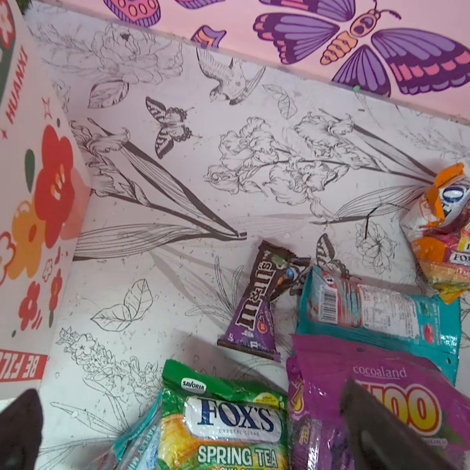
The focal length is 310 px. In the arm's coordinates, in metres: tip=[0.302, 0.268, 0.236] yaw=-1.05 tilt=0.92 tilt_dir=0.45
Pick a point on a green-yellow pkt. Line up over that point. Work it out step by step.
Green-yellow pkt: at (221, 441)
Where the gripper would land: (173, 397)
Gap right in the picture ≈ 0.042 m
Gap up in the picture ≈ -0.031 m
Picture right, in the arm's axes = (cos(yaw), sin(yaw)) = (cos(-1.05), sin(-1.05)) = (0.498, -0.867)
Picture up, in the arm's axes = (-sin(yaw), cos(yaw)) = (0.867, 0.498)
Move = gap right × picture right + gap up × picture up = 0.042 × (0.498, -0.867) + (-0.031) × (0.867, 0.498) = (-0.006, -0.052) m
New position = tip + move = (0.302, 0.268) + (-0.006, -0.052) = (0.296, 0.216) m
Distance to move = √((-0.006)² + (-0.052)²) = 0.052 m
Lined up to begin with (within 0.02 m)? 0.052 ≥ 0.02, so no
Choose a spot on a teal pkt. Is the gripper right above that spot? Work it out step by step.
Teal pkt: at (377, 310)
Where the gripper would land: (173, 397)
Gap right in the picture ≈ 0.212 m
Gap up in the picture ≈ 0.077 m
Picture right, in the arm's axes = (cos(yaw), sin(yaw)) = (cos(-1.05), sin(-1.05)) = (0.498, -0.867)
Picture up, in the arm's axes = (-sin(yaw), cos(yaw)) = (0.867, 0.498)
Move = gap right × picture right + gap up × picture up = 0.212 × (0.498, -0.867) + 0.077 × (0.867, 0.498) = (0.172, -0.145) m
New position = tip + move = (0.302, 0.268) + (0.172, -0.145) = (0.474, 0.123) m
Distance to move = √(0.172² + (-0.145)²) = 0.225 m
Lined up (within 0.02 m)? 0.225 ≥ 0.02, so no
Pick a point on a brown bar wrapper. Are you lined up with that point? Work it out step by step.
Brown bar wrapper: at (256, 301)
Where the gripper would land: (173, 397)
Gap right in the picture ≈ 0.081 m
Gap up in the picture ≈ 0.081 m
Picture right, in the arm's axes = (cos(yaw), sin(yaw)) = (cos(-1.05), sin(-1.05)) = (0.498, -0.867)
Picture up, in the arm's axes = (-sin(yaw), cos(yaw)) = (0.867, 0.498)
Move = gap right × picture right + gap up × picture up = 0.081 × (0.498, -0.867) + 0.081 × (0.867, 0.498) = (0.111, -0.030) m
New position = tip + move = (0.302, 0.268) + (0.111, -0.030) = (0.413, 0.238) m
Distance to move = √(0.111² + (-0.030)²) = 0.115 m
Lined up (within 0.02 m)? 0.115 ≥ 0.02, so no
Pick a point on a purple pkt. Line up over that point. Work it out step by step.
Purple pkt: at (392, 366)
Where the gripper would land: (173, 397)
Gap right in the picture ≈ 0.181 m
Gap up in the picture ≈ 0.023 m
Picture right, in the arm's axes = (cos(yaw), sin(yaw)) = (cos(-1.05), sin(-1.05)) = (0.498, -0.867)
Picture up, in the arm's axes = (-sin(yaw), cos(yaw)) = (0.867, 0.498)
Move = gap right × picture right + gap up × picture up = 0.181 × (0.498, -0.867) + 0.023 × (0.867, 0.498) = (0.110, -0.145) m
New position = tip + move = (0.302, 0.268) + (0.110, -0.145) = (0.412, 0.123) m
Distance to move = √(0.110² + (-0.145)²) = 0.182 m
Lined up to begin with (within 0.02 m)? 0.182 ≥ 0.02, so no
